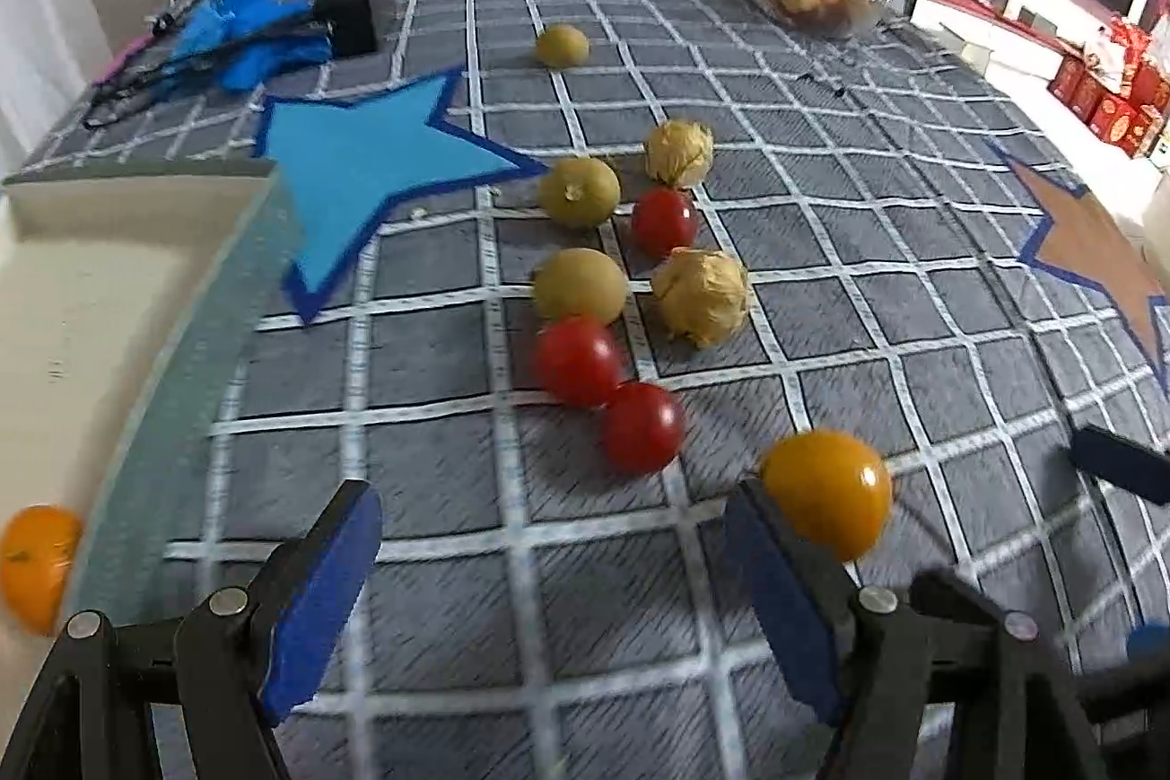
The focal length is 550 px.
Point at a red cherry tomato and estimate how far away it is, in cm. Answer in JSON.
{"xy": [642, 431], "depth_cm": 13.1}
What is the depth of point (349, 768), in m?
0.094
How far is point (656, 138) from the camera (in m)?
0.200
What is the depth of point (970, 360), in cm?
16.3
